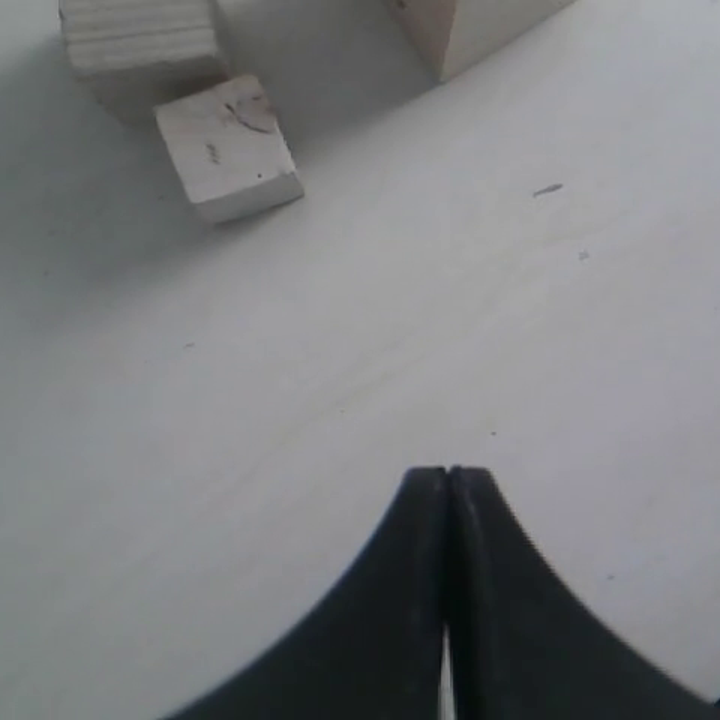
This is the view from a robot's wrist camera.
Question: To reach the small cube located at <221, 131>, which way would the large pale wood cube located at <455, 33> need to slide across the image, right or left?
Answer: left

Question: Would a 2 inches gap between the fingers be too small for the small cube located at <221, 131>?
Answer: nope

